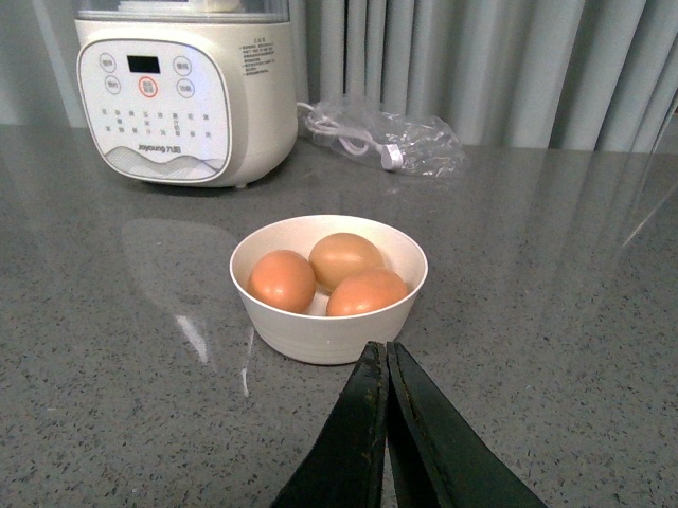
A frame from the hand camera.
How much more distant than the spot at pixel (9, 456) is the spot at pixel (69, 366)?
4.8 cm
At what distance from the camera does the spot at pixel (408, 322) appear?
28.0 cm
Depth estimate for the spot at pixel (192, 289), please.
30.9 cm
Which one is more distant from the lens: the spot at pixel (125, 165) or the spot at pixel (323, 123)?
the spot at pixel (323, 123)
